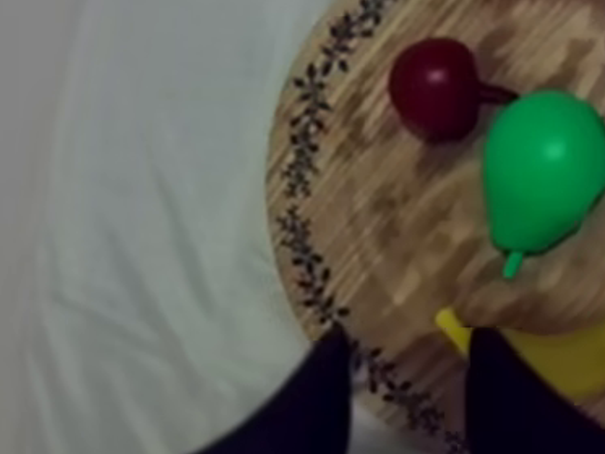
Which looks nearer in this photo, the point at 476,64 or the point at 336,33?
the point at 476,64

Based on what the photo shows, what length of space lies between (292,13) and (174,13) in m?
0.104

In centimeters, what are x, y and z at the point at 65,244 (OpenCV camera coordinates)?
(-20.0, 1.4, 50.1)

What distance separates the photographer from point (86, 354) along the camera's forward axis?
0.492m

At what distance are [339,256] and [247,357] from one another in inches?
3.97

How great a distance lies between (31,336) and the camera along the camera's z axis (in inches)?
20.82

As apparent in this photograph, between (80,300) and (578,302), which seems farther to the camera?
(80,300)

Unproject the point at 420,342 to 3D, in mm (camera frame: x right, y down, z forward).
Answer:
(67, 67, 352)

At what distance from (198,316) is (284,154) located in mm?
132

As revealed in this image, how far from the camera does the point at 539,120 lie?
0.267 m

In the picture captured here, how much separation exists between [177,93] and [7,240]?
20.5 centimetres

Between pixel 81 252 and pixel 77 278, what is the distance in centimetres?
2.2

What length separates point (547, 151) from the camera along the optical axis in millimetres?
263

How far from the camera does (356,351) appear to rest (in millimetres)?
367

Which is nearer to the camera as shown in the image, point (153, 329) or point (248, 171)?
point (248, 171)

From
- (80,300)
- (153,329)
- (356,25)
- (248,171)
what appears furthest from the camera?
(80,300)

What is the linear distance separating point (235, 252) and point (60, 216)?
18.4 centimetres

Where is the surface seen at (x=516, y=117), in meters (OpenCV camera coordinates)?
(0.098, -0.051, 0.275)

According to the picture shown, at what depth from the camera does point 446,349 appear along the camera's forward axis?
345mm

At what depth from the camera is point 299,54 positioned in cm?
38.2

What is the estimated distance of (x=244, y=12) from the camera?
1.372 feet

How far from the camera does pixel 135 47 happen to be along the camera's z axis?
465 millimetres

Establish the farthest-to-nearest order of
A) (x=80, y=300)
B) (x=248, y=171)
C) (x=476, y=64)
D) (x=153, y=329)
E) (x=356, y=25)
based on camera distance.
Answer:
(x=80, y=300)
(x=153, y=329)
(x=248, y=171)
(x=356, y=25)
(x=476, y=64)
